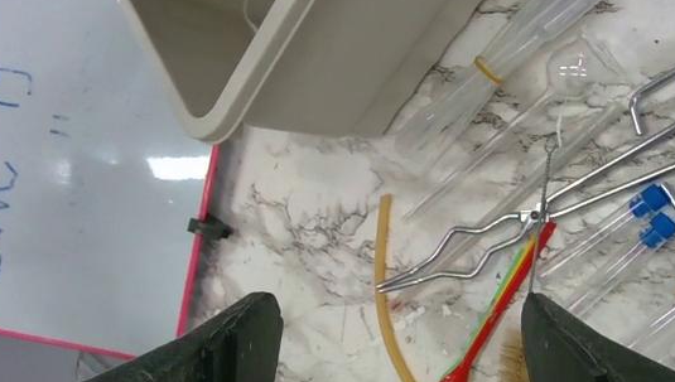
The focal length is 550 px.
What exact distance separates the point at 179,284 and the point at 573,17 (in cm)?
41.7

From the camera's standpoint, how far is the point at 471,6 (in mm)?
354

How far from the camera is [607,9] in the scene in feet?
0.987

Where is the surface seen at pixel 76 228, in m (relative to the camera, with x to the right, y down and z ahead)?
(-0.237, 0.036, 0.539)

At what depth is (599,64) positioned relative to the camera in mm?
300

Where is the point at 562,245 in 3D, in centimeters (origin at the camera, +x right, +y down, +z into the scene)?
(13.1, 3.1, 30.3)

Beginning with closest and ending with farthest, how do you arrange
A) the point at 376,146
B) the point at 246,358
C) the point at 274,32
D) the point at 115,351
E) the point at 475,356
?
the point at 246,358, the point at 274,32, the point at 475,356, the point at 376,146, the point at 115,351

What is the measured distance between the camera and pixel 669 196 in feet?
0.850

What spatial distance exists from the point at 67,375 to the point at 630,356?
80.4 centimetres

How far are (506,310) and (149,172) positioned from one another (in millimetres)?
353

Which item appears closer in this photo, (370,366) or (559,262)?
(559,262)

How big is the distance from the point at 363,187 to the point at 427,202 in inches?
2.48

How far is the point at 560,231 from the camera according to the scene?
1.000 feet

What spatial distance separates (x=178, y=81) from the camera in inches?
13.54

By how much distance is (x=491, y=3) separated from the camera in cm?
35.7

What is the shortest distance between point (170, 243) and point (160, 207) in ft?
0.117

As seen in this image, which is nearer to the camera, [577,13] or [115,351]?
[577,13]

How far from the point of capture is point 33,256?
54.4 cm

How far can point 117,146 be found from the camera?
52.7 cm

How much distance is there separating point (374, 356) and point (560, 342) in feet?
1.025

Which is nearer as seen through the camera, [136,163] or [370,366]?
[370,366]

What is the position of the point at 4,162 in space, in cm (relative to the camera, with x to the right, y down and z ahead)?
(-29.0, -2.4, 53.2)

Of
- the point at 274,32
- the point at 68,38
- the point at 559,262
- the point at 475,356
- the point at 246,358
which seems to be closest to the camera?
the point at 246,358
